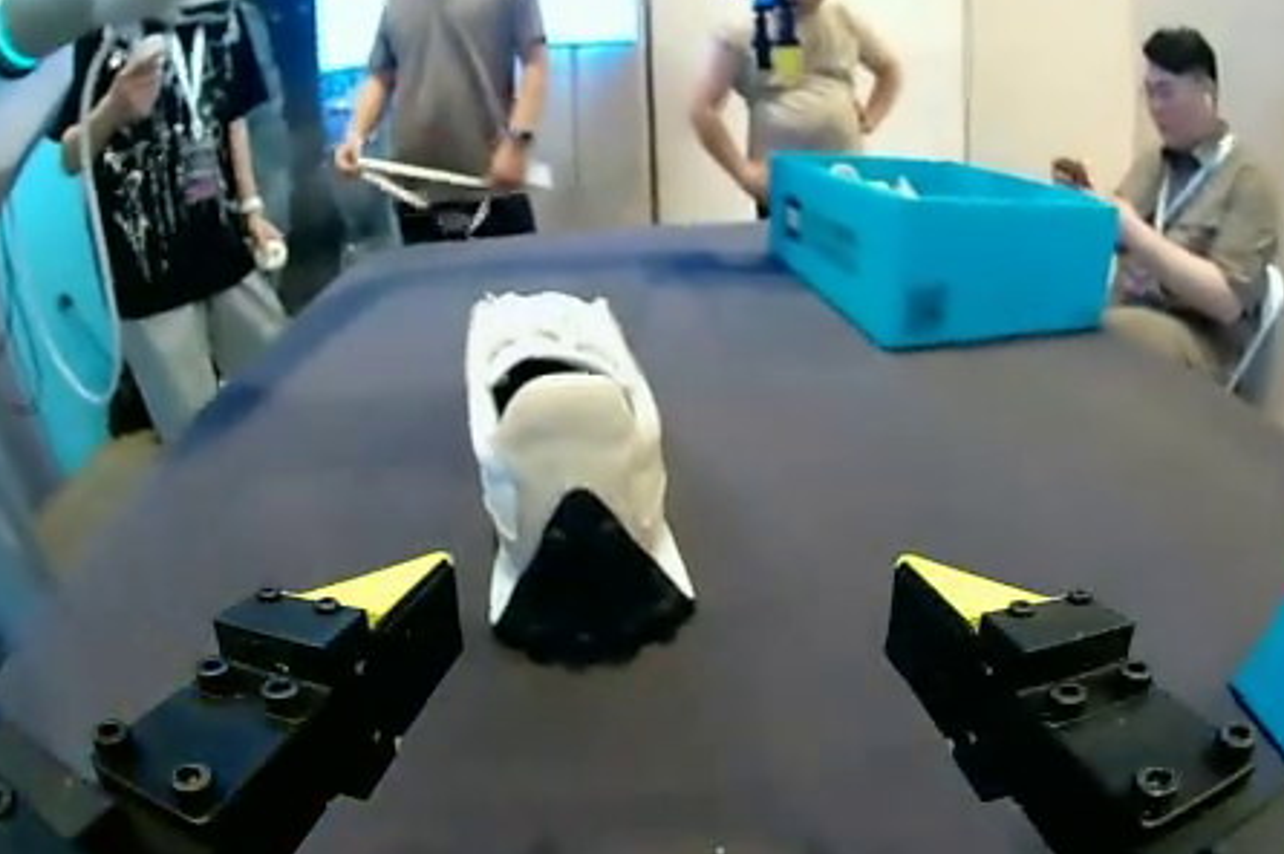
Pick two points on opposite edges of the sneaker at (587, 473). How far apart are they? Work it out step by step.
Actual size ≈ 7.7 cm
Endpoints: (479, 485), (666, 465)
Size in pixels = √((666 - 479)² + (485 - 465)²) = 188 px
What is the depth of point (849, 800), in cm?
16.7
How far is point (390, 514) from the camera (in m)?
0.326
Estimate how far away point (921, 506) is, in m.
0.327
